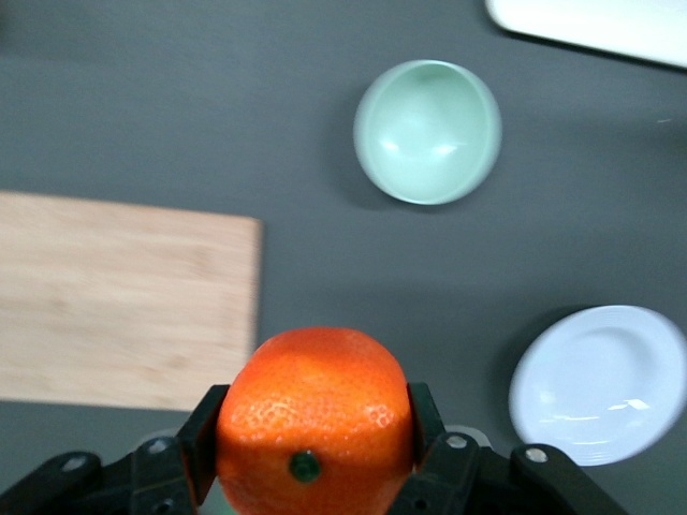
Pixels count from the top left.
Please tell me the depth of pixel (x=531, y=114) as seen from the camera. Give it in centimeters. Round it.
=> 46 centimeters.
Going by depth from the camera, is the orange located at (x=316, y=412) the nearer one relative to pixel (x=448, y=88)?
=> Yes.
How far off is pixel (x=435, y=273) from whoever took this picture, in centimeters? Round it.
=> 49 centimeters.
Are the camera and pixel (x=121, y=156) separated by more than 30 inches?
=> No.
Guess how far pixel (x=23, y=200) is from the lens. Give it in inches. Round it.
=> 17 inches.
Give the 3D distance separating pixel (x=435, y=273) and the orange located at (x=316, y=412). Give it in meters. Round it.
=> 0.38 meters.
